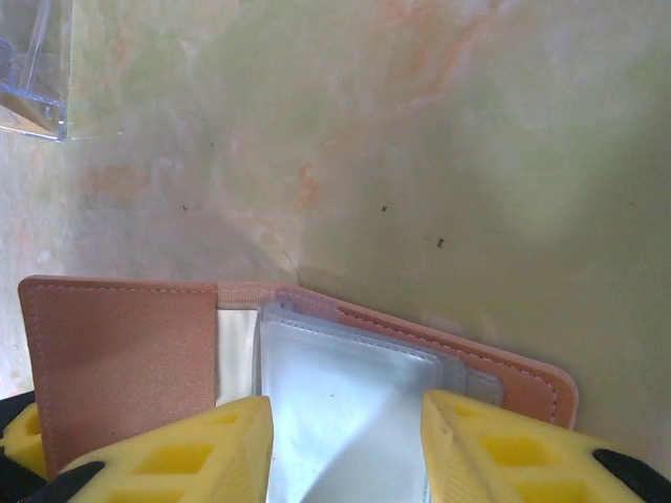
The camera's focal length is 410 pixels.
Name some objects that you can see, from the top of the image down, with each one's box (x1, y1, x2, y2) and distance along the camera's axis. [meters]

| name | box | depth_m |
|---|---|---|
| clear plastic box | [0, 0, 72, 140] | 0.198 |
| brown leather card wallet | [19, 278, 217, 477] | 0.120 |

